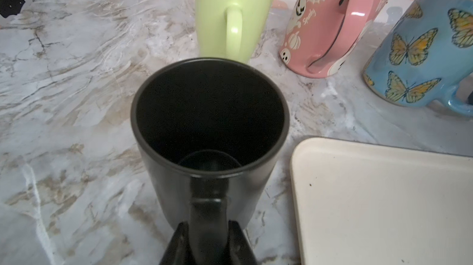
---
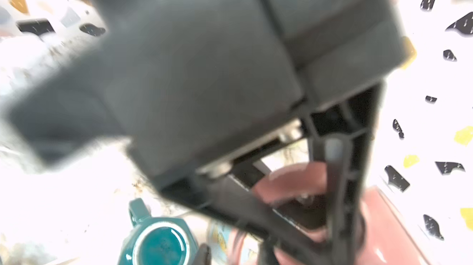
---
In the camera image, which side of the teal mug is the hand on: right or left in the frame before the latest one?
left
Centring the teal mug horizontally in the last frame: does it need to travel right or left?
right
